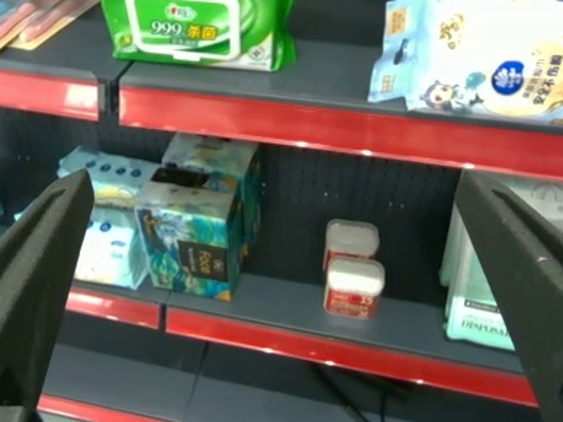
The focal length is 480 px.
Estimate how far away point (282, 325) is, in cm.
71.0
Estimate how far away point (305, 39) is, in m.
0.556
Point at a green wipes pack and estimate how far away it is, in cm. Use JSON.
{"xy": [195, 3], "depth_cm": 44.8}
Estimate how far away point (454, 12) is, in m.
0.379
